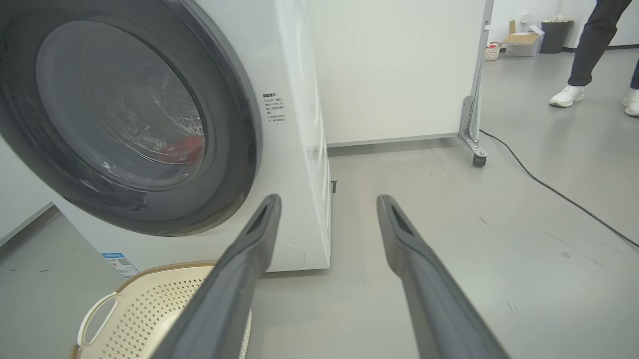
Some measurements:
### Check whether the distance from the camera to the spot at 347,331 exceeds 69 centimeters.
No

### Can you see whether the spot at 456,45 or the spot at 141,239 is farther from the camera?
The spot at 456,45

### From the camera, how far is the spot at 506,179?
83.3 centimeters

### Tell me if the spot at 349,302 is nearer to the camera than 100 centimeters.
Yes

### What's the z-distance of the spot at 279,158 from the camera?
42.8 centimeters

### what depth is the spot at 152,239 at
55.6 centimeters

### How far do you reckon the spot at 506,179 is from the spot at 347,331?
76.4 centimeters

